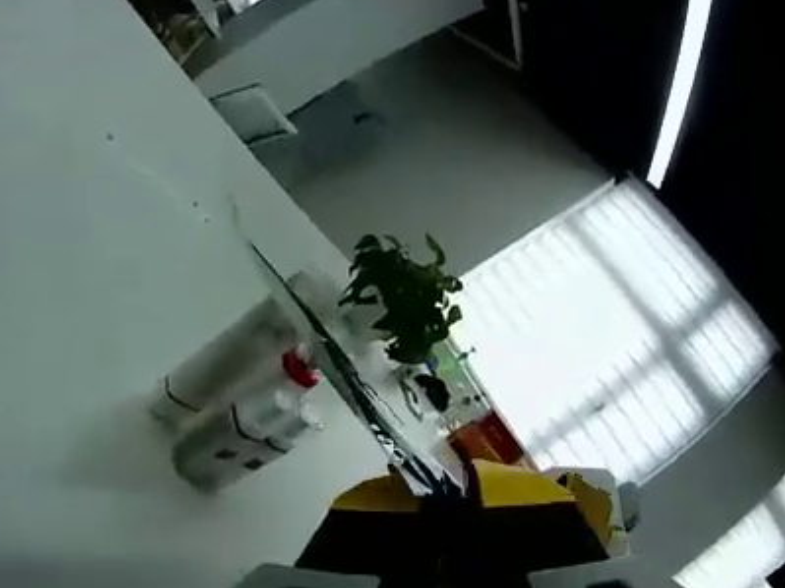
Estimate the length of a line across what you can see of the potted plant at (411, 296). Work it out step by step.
True span ≈ 36.2 cm
Edge pixels: (360, 241), (447, 335)
Apparent span = √((447 - 360)² + (335 - 241)²) = 128 px
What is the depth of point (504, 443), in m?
1.428
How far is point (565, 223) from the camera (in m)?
2.877
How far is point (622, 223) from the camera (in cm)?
280.1
